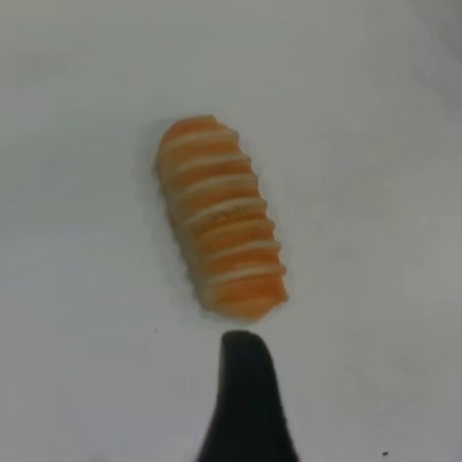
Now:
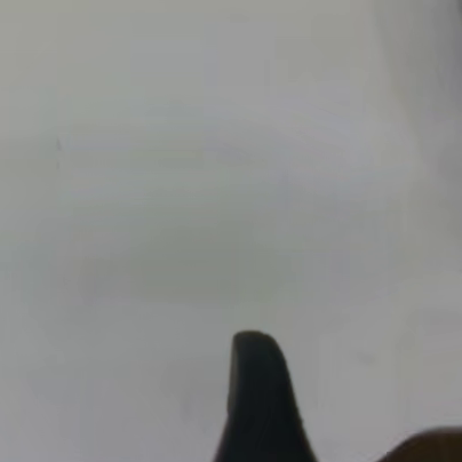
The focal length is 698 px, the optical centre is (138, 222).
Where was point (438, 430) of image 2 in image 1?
out of view
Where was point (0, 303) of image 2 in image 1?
out of view
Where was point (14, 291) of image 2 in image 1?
out of view
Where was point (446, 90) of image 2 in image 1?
[328, 245]
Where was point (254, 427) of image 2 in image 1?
on the gripper
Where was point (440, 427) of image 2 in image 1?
out of view
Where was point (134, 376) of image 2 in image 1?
out of view
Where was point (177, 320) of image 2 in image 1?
out of view
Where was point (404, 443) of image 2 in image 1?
out of view
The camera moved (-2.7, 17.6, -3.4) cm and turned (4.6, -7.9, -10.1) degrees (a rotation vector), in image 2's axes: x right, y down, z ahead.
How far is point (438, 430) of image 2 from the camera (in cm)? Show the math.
Match in image 1: out of view, so can't triangulate
Estimated depth ≈ 40.3 cm
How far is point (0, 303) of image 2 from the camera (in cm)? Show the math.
Match in image 1: out of view, so can't triangulate
Estimated depth ≈ 44.9 cm
